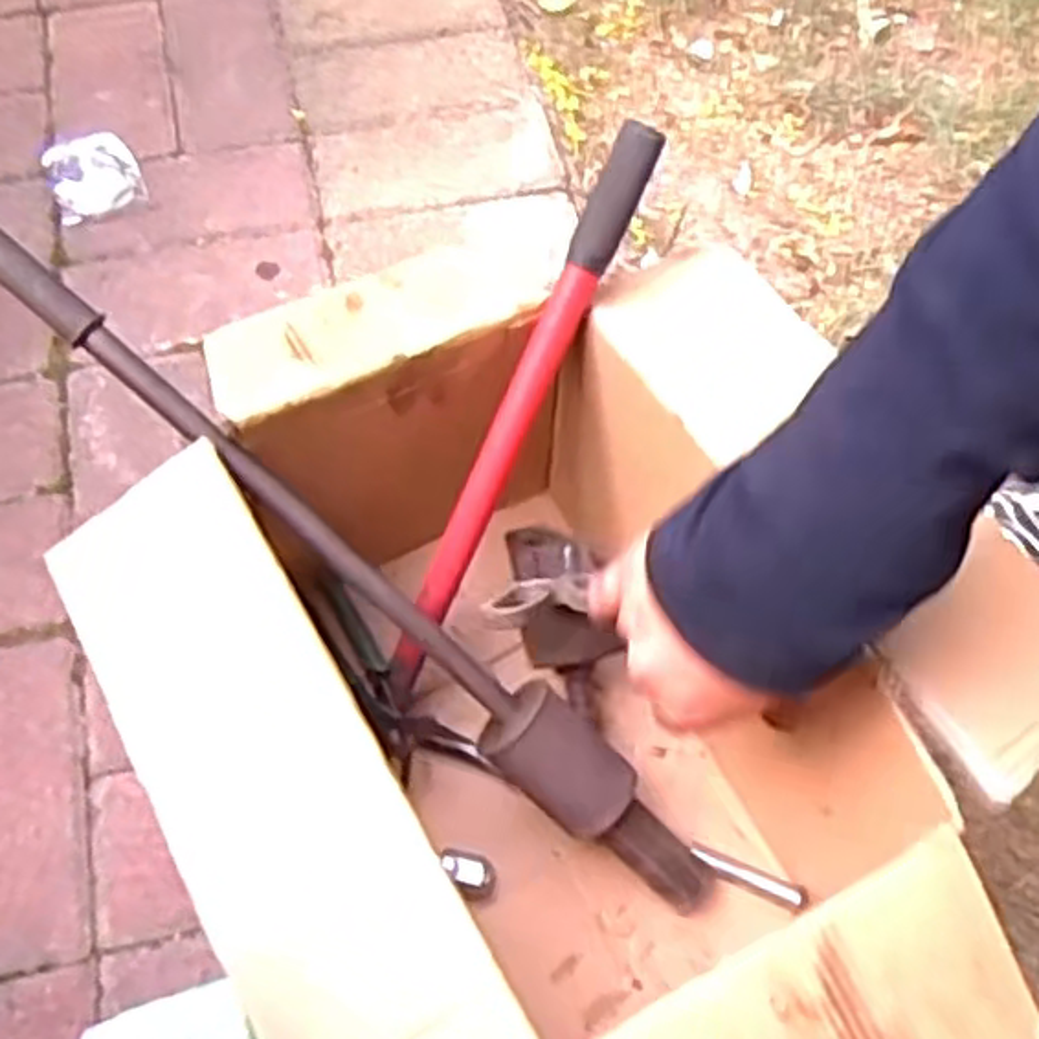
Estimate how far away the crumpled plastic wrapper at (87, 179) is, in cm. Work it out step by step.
Endpoints: (50, 189), (137, 160)
Physical size ≈ 7.1 cm
Size in pixels = sqrt((137 - 50)^2 + (189 - 160)^2) = 92 px
Focal length ≈ 1080 px
Depth = focal length * physical size / size in pixels = 1080 * 7.1 / 92 = 83.3 cm
